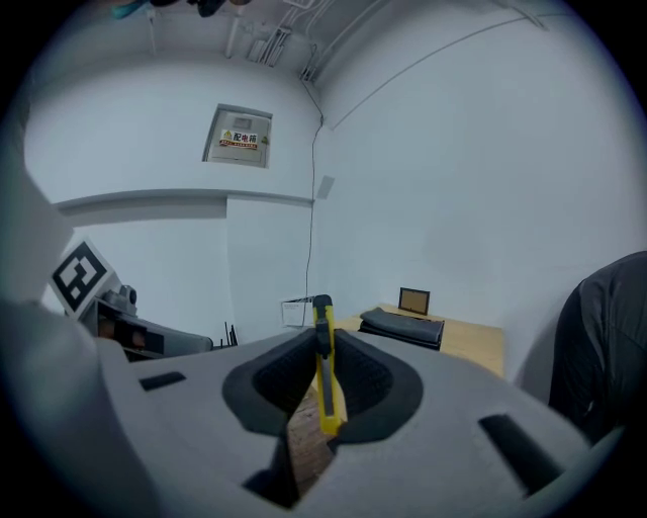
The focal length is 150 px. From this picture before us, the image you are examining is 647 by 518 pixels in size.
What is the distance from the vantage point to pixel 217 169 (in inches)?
31.99

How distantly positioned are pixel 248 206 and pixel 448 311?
4.283ft

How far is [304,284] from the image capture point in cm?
121.9

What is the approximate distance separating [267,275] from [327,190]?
825 mm

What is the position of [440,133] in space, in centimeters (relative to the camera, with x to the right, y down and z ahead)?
(54.0, -56.5, 48.8)

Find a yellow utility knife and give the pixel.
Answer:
[324, 362]

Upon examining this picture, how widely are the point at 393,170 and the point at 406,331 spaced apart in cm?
77.7

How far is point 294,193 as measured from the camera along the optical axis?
1.105 meters

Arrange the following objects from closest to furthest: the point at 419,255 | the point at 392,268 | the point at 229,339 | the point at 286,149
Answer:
the point at 419,255
the point at 392,268
the point at 229,339
the point at 286,149

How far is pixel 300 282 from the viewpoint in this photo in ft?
3.931

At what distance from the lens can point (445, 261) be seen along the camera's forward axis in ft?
1.821

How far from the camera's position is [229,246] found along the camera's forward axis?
92.0 cm

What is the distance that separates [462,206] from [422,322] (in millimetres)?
486

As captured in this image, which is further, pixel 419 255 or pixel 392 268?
pixel 392 268

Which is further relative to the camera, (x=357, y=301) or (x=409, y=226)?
(x=357, y=301)

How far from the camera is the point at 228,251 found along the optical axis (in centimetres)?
91.6

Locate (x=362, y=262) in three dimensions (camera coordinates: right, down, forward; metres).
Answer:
(0.247, 0.050, 0.958)

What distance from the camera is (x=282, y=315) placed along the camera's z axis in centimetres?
111.1
